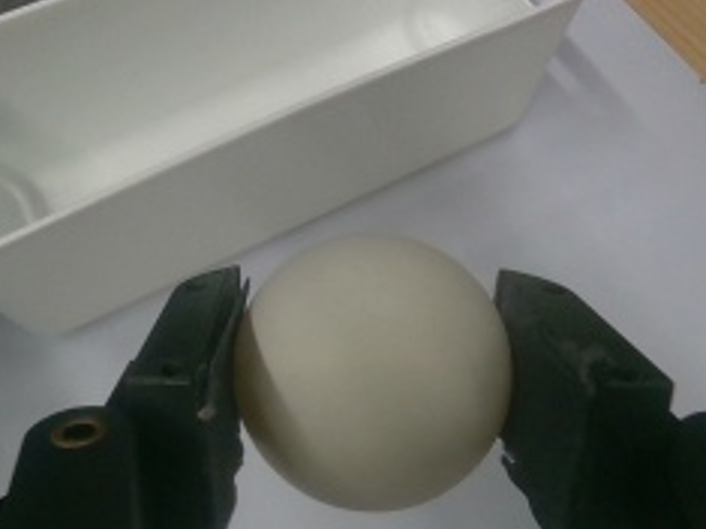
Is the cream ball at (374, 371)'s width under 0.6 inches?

no

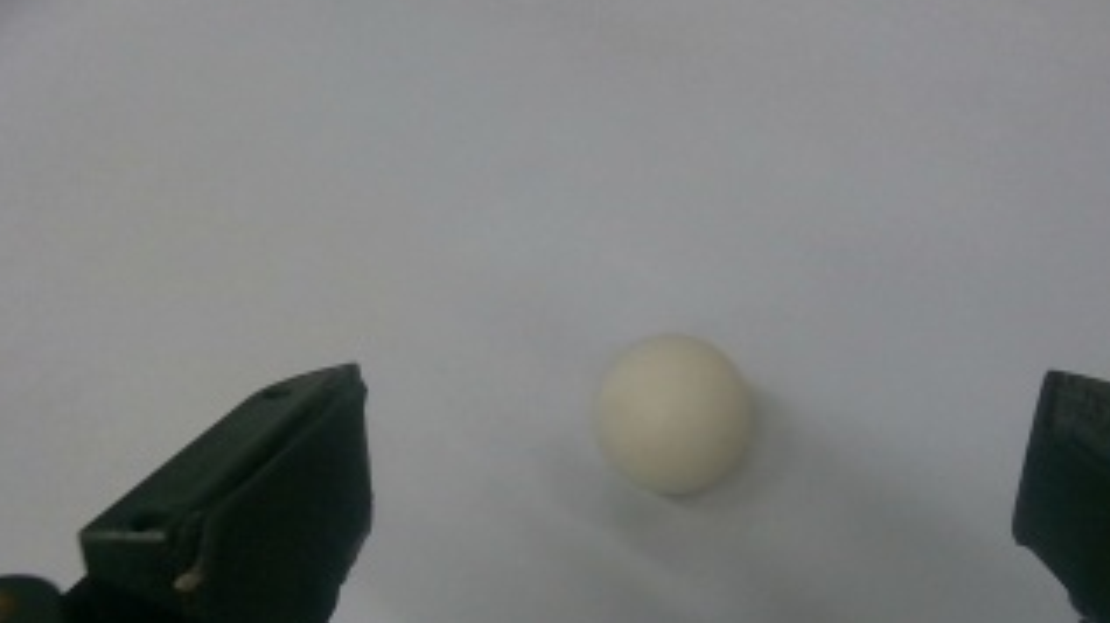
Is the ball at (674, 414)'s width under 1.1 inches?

no

